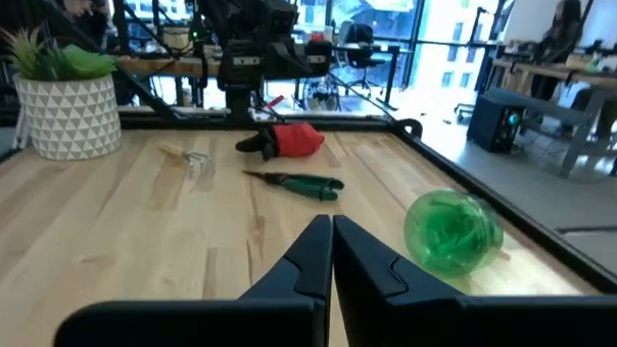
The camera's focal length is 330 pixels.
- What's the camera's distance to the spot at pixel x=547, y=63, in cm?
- Depth: 314.2 cm.
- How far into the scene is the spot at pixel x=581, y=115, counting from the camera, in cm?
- Maybe 278.8 cm.
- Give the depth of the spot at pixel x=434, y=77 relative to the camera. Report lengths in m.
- That's 4.769 m.
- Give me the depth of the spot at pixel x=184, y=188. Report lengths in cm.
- Roughly 47.9 cm.
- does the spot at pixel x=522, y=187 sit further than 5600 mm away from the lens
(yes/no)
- no
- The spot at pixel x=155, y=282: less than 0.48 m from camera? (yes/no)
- yes
